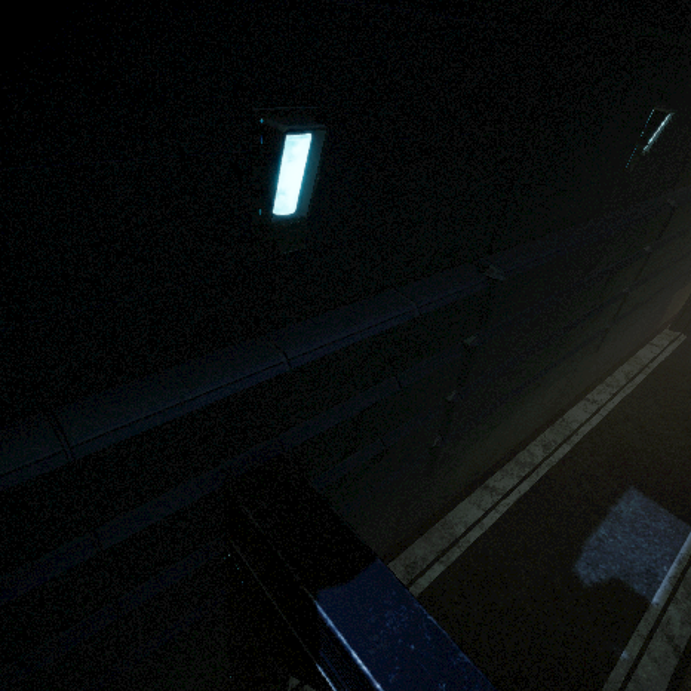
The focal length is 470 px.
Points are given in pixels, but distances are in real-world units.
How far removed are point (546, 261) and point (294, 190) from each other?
4157 millimetres

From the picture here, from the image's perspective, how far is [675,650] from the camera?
26.5ft

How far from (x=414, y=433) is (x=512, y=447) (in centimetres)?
614

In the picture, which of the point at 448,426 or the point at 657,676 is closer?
the point at 448,426

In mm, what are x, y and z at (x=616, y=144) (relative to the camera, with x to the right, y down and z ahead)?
(3461, -2566, 5935)

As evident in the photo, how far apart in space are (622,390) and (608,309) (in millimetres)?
5583

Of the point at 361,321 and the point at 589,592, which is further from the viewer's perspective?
the point at 589,592

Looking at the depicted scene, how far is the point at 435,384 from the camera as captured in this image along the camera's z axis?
560cm

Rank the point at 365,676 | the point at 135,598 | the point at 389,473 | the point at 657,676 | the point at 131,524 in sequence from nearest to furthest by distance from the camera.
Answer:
the point at 365,676, the point at 131,524, the point at 135,598, the point at 389,473, the point at 657,676

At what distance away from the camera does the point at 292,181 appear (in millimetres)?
2799

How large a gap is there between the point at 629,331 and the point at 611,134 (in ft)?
31.0

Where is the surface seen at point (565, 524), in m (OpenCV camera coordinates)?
(4.59, 3.71, 9.82)

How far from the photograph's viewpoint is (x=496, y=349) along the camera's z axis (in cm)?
633

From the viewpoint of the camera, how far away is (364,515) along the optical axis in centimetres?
632

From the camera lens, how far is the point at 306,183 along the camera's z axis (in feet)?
9.73

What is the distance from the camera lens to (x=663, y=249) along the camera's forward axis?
32.5 ft

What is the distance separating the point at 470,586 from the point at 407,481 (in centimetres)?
327

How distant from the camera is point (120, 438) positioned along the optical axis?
2.89m

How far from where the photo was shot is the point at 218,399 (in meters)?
3.26

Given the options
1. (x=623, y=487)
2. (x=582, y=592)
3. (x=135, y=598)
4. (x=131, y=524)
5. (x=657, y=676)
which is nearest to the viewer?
(x=131, y=524)

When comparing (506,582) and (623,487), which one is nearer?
(506,582)

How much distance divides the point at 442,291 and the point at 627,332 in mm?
11236

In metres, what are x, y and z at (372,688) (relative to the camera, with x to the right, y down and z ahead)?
(0.17, 2.02, 2.83)
